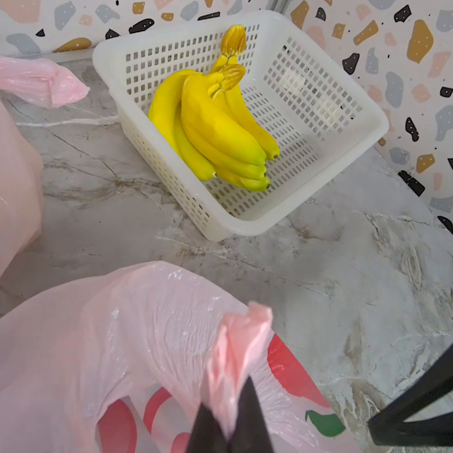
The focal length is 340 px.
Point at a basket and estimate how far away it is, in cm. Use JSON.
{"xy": [310, 84], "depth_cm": 55.6}
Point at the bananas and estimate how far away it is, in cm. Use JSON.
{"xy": [215, 127], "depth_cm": 37.6}
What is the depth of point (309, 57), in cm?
54.5
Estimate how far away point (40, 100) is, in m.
0.296
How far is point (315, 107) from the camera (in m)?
0.562
